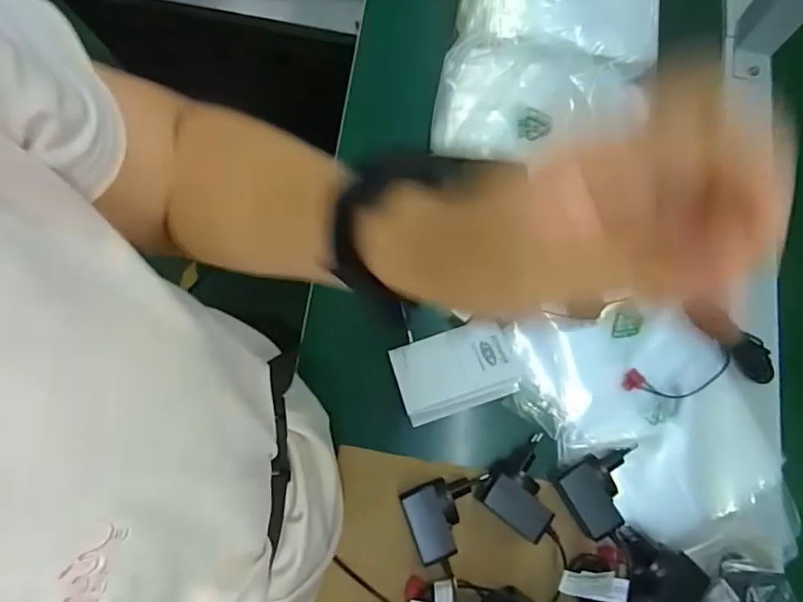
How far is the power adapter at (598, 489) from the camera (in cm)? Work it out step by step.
Opposite edges: (593, 455), (593, 541)
True size ≈ 7.4 cm
Size in the image = 541 - 455 = 86 px
Focal length ≈ 510 px
Distance from the camera = focal length · true size / size in the image = 510 · 7.4 / 86 = 43.9 cm
